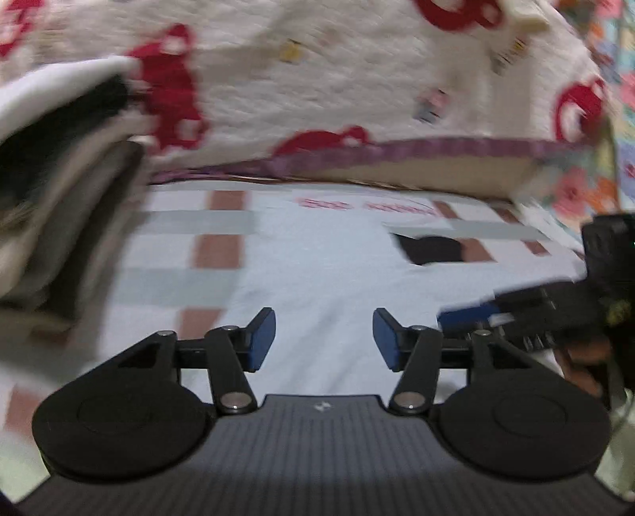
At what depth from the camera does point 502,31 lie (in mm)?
285

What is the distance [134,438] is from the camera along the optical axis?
43 millimetres

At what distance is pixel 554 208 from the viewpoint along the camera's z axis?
48.8cm

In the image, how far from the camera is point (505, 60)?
1.039 ft

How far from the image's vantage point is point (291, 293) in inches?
10.76

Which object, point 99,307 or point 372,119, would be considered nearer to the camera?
point 99,307

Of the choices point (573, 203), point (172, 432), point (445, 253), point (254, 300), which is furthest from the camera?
point (573, 203)

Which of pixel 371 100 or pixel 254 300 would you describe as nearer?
pixel 254 300

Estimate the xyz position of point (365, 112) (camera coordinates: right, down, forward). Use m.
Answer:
(0.068, -0.214, 0.424)

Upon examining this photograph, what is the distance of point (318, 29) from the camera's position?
33.7 centimetres

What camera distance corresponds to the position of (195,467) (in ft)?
0.127

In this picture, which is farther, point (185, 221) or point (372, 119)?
point (372, 119)

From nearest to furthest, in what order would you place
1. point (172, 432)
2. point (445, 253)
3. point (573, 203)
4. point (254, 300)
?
point (172, 432) < point (254, 300) < point (445, 253) < point (573, 203)

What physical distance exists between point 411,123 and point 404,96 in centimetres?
4.6

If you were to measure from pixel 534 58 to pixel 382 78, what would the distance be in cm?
25.8

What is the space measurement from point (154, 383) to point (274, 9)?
45.0 centimetres

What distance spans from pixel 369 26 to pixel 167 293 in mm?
416

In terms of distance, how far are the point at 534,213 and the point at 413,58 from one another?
37.0 centimetres

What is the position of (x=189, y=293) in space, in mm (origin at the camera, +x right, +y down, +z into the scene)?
(-121, 39, 255)

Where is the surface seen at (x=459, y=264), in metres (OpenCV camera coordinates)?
(0.169, 0.015, 0.337)

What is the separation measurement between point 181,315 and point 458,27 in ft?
1.625

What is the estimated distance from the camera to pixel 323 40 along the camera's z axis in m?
0.348

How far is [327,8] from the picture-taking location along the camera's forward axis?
0.310 metres
